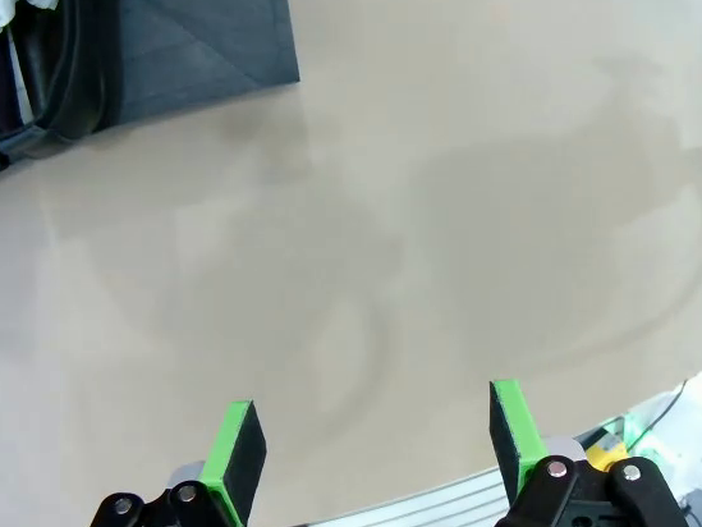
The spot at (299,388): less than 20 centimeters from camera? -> No
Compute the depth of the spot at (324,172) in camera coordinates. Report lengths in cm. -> 35.9 centimeters
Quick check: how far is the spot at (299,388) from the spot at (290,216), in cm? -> 14.5 centimeters
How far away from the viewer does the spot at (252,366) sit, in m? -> 0.375 meters
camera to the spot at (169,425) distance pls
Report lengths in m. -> 0.371 meters
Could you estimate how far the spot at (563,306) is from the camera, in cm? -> 41.8 centimeters
